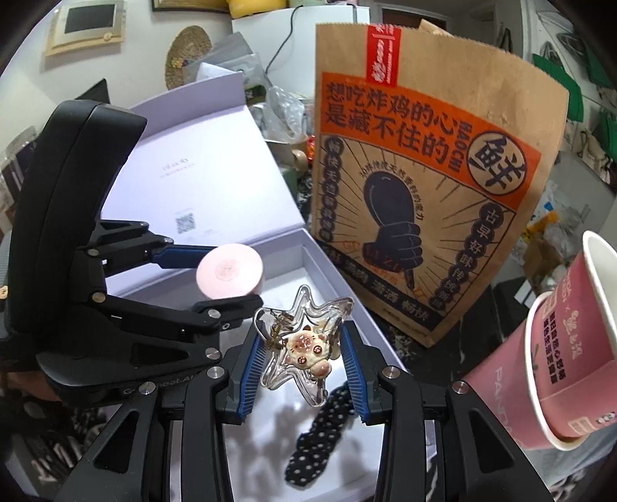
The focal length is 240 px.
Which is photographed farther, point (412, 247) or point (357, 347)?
point (412, 247)

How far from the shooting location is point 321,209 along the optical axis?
0.646ft

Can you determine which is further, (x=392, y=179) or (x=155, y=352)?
(x=392, y=179)

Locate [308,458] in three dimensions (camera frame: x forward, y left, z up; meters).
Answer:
(0.123, -0.003, -0.134)

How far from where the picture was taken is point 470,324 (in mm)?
204

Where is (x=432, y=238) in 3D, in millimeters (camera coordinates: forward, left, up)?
(137, -83, 16)

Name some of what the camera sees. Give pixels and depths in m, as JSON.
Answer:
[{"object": "cat charm", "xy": [304, 344], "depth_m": 0.092}]

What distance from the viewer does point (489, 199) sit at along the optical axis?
0.095 meters

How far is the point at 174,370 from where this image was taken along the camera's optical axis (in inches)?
3.03

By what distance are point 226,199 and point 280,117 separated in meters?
0.195

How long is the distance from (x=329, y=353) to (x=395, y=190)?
0.353 feet

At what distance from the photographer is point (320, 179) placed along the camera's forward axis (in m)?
0.176

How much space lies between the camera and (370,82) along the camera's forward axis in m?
0.103

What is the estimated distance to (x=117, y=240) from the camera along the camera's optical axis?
0.407ft

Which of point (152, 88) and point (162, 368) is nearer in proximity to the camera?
point (162, 368)

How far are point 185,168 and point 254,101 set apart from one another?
0.983 feet

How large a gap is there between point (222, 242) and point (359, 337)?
157mm

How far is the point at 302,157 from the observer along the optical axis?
0.348 metres
